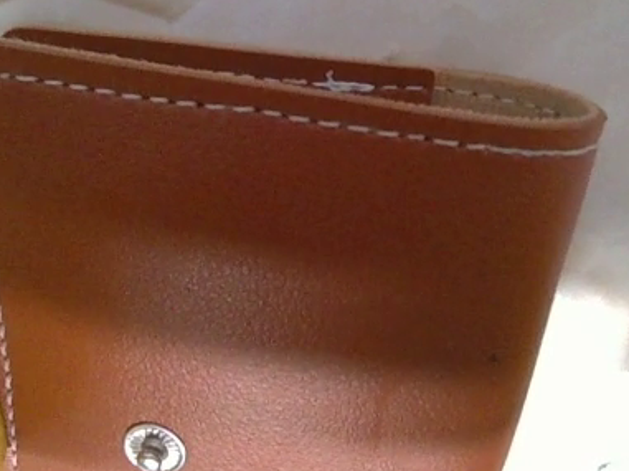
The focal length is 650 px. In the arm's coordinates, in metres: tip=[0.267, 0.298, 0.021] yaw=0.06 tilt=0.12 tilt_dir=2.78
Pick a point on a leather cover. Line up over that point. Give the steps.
Leather cover: at (289, 260)
Spot straight below the gripper: (321, 414)
Offset right in the image ≈ -0.003 m
Offset up in the image ≈ 0.029 m
Image right, in the arm's axes = (cos(yaw), sin(yaw)) = (cos(0.06), sin(0.06)) = (0.998, 0.060)
Image up, in the arm's axes = (-sin(yaw), cos(yaw)) = (-0.060, 0.998)
Move = offset right × image right + offset up × image up = -0.003 × (0.998, 0.060) + 0.029 × (-0.060, 0.998) = (-0.005, 0.029) m
New position = tip + move = (0.267, 0.298) + (-0.005, 0.029) = (0.262, 0.327) m
Length of the move = √((-0.005)² + 0.029²) = 0.029 m
Already lined up (within 0.02 m)? 0.029 ≥ 0.02, so no
